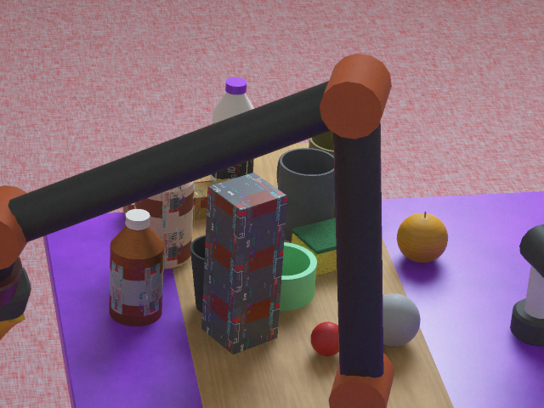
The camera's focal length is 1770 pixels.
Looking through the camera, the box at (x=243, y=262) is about 2.14 meters away.
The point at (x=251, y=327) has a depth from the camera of 2.20 meters.
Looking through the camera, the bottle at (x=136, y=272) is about 2.21 meters away.
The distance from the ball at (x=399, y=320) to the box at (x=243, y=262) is 0.21 meters.
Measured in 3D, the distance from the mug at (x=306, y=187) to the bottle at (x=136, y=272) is 0.31 meters.
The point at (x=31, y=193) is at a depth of 1.80 meters.
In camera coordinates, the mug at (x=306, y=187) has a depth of 2.40 meters.
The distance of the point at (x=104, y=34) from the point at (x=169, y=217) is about 2.41 meters.
